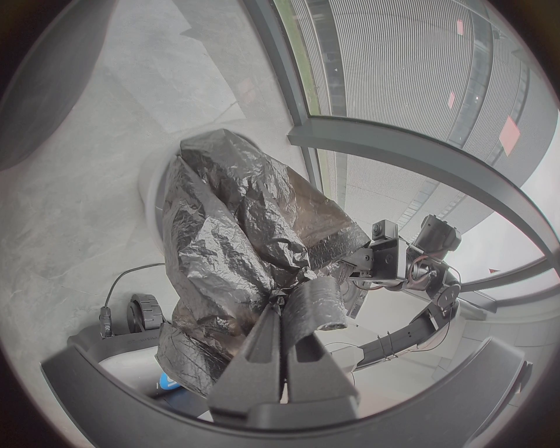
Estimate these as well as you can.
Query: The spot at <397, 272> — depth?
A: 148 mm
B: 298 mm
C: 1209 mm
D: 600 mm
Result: A
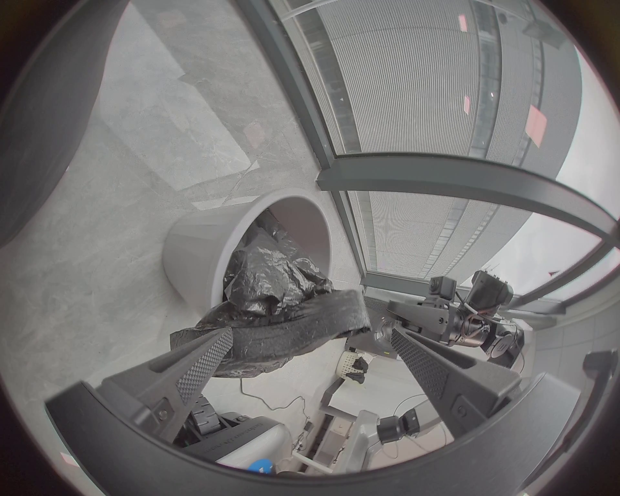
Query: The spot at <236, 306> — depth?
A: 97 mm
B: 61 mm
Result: A
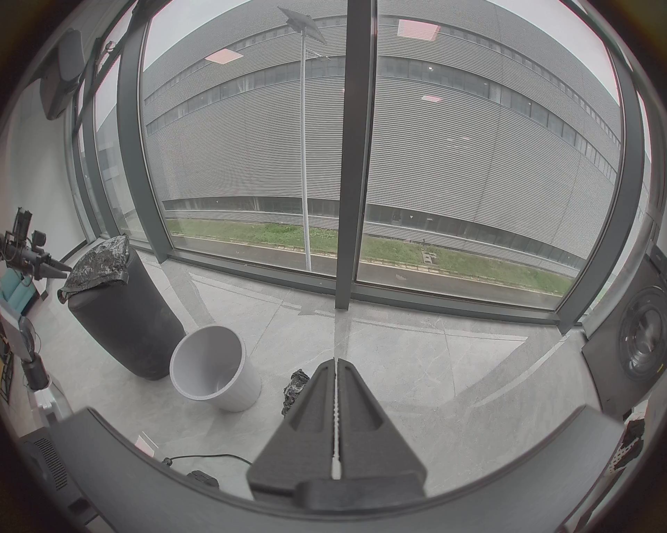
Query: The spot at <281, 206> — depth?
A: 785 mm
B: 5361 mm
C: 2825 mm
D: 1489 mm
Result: A
